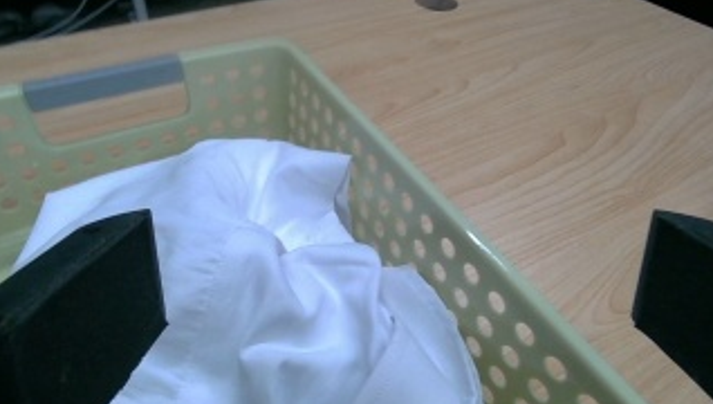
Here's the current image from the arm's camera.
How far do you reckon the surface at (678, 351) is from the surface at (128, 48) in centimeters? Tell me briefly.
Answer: Around 47.0 cm, point to point.
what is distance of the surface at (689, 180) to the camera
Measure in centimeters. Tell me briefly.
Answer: About 35.7 cm from the camera.
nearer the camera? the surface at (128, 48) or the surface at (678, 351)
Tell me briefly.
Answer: That would be the surface at (678, 351).
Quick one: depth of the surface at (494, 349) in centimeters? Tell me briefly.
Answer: I'd estimate 19.2 cm.
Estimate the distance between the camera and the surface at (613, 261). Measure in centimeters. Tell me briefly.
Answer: That's 29.5 cm.
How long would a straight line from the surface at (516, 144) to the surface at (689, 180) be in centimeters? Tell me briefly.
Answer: Roughly 12.5 cm in a straight line.
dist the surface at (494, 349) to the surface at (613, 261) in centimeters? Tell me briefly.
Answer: 14.6 cm
